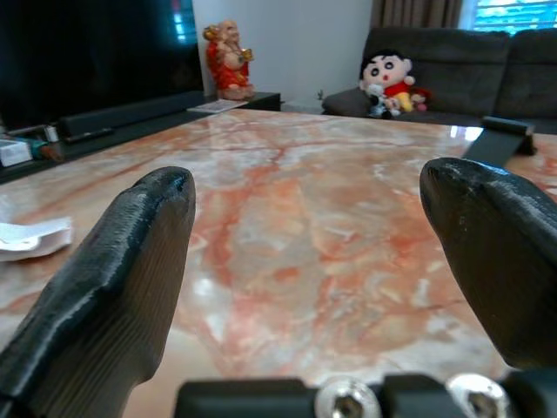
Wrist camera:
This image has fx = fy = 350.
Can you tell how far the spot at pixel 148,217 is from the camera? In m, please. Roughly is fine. 0.07 m.
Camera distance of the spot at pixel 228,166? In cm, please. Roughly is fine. The depth is 59 cm.
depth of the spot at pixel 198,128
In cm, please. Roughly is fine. Maybe 85 cm.
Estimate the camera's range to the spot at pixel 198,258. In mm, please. Close to 354 mm.
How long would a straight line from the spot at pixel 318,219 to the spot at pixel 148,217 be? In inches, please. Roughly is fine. Roughly 14 in.
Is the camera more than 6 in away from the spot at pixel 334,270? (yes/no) Yes
